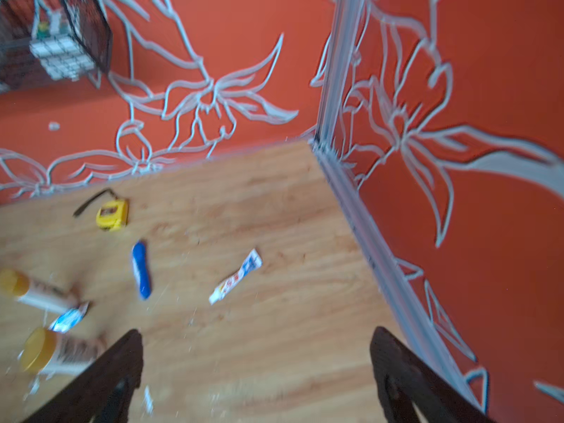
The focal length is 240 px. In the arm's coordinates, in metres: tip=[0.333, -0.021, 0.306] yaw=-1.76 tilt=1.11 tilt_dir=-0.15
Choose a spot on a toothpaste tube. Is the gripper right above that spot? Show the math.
Toothpaste tube: pixel (252, 263)
Going straight down, the gripper lands at: (272, 380)
Gap right in the image ≈ -0.032 m
Gap up in the image ≈ 0.159 m
Image right, in the arm's axes = (cos(yaw), sin(yaw)) = (cos(-1.76), sin(-1.76)) = (-0.188, -0.982)
Image up, in the arm's axes = (-sin(yaw), cos(yaw)) = (0.982, -0.188)
Move = gap right × image right + gap up × image up = -0.032 × (-0.188, -0.982) + 0.159 × (0.982, -0.188) = (0.162, 0.002) m
New position = tip + move = (0.333, -0.021) + (0.162, 0.002) = (0.495, -0.019) m
Length of the move = √(0.162² + 0.002²) = 0.162 m
Lined up (within 0.02 m)? 0.162 ≥ 0.02, so no
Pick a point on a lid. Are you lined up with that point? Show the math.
Lid: pixel (40, 344)
Going straight down, the gripper lands at: (272, 380)
Gap right in the image ≈ -0.259 m
Gap up in the image ≈ 0.024 m
Image right, in the arm's axes = (cos(yaw), sin(yaw)) = (cos(-1.76), sin(-1.76)) = (-0.188, -0.982)
Image up, in the arm's axes = (-sin(yaw), cos(yaw)) = (0.982, -0.188)
Move = gap right × image right + gap up × image up = -0.259 × (-0.188, -0.982) + 0.024 × (0.982, -0.188) = (0.072, 0.250) m
New position = tip + move = (0.333, -0.021) + (0.072, 0.250) = (0.405, 0.229) m
Length of the move = √(0.072² + 0.250²) = 0.260 m
Lined up (within 0.02 m)? 0.260 ≥ 0.02, so no
